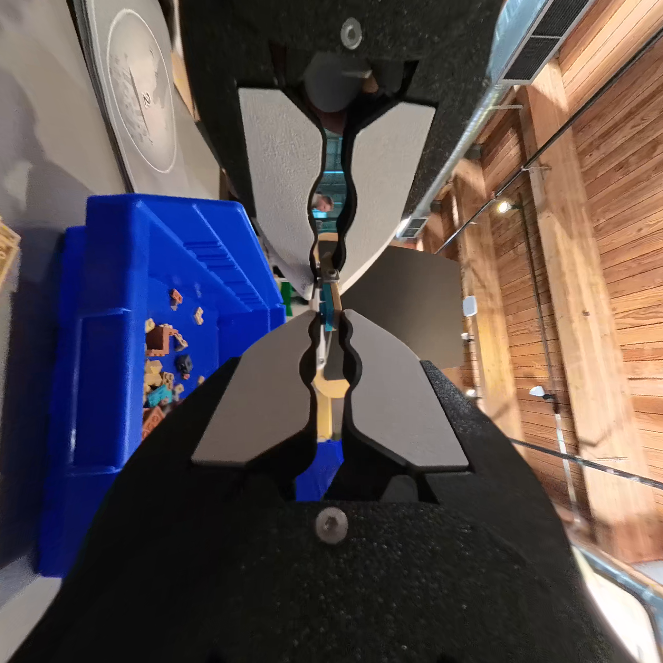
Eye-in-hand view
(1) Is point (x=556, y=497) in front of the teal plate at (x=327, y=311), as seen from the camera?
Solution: no
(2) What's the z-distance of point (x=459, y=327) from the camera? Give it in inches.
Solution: It's roughly 29.4 inches from the lens.
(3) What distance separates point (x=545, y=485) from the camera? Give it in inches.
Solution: About 119.4 inches.
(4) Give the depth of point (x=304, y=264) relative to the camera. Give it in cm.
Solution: Around 13.1 centimeters.
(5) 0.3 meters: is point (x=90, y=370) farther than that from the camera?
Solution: no
